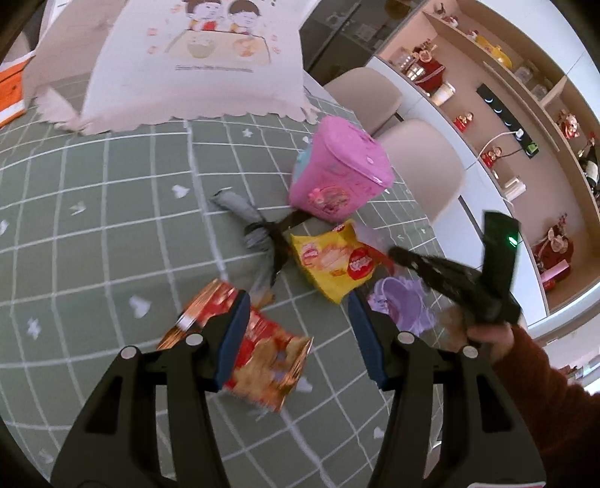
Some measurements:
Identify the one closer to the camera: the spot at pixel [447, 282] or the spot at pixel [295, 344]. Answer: The spot at pixel [295, 344].
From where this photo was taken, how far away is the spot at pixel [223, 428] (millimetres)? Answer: ~123 millimeters.
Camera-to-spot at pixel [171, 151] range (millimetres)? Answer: ~215 millimeters.
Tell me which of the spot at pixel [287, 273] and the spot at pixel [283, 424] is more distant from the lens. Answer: The spot at pixel [287, 273].
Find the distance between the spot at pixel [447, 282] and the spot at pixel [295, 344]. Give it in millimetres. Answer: ~150 millimeters.
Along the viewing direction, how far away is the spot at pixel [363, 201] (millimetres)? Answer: ~242 millimeters.
